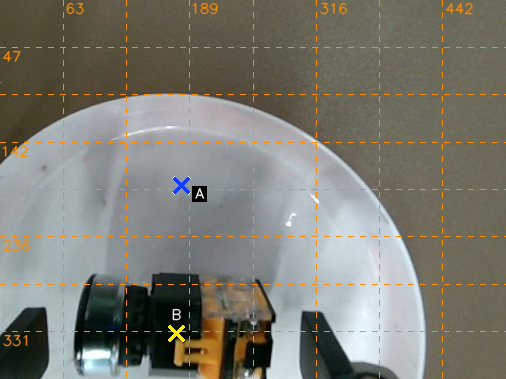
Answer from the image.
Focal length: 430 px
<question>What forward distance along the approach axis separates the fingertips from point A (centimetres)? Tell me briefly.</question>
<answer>Estimated 1.5 centimeters.</answer>
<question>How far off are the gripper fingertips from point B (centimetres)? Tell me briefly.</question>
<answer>My estimate: 2.0 centimeters.</answer>
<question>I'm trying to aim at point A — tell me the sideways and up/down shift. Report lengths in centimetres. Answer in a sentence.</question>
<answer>Go 0.1 centimeters to the right and 5.0 centimeters up.</answer>
